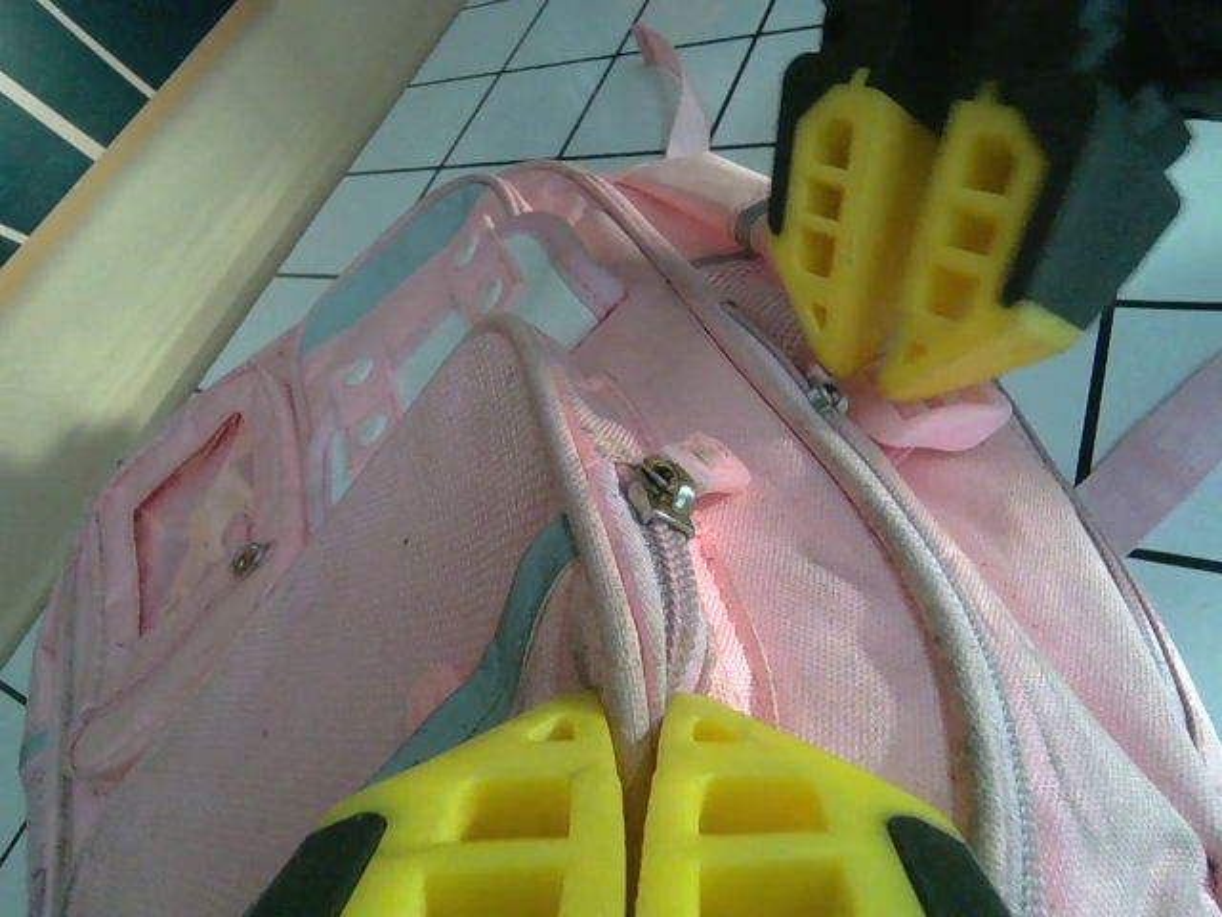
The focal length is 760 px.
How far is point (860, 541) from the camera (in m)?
0.127
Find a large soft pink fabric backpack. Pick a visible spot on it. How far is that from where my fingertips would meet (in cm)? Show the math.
Where the fingertips would meet: pixel (618, 737), depth ≈ 9.4 cm
Large soft pink fabric backpack: pixel (625, 329), depth ≈ 19.9 cm
Forward = object depth - fingertip depth = 19.9 - 9.4 = 10.5 cm
Right of the fingertips ≈ 0.3 cm
Down from the fingertips ≈ -6.9 cm
Total distance = √(forward² + right² + down²) = √(10.5² + 0.3² + (-6.9)²) = 12.6 cm
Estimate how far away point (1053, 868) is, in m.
0.100
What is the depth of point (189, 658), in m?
0.251
